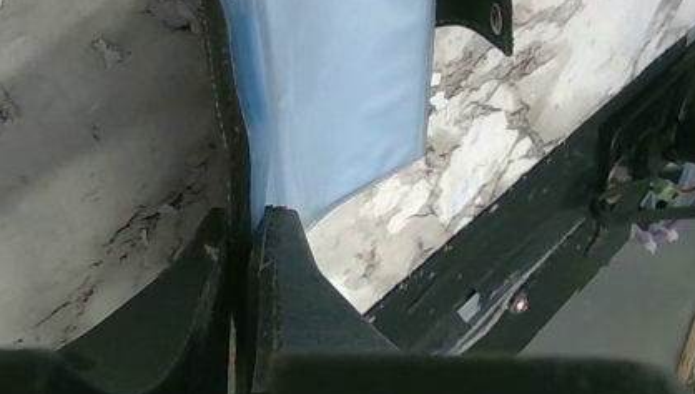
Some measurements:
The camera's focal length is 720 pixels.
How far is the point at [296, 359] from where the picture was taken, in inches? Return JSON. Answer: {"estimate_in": 1.4}
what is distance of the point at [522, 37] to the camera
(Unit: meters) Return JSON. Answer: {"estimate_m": 0.308}
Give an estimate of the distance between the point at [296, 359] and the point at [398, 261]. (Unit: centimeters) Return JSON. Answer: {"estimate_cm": 26.9}
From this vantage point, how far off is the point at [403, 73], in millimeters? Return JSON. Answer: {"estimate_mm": 225}
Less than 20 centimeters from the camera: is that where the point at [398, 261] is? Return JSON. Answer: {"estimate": false}
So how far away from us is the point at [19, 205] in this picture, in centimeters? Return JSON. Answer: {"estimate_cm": 16.5}
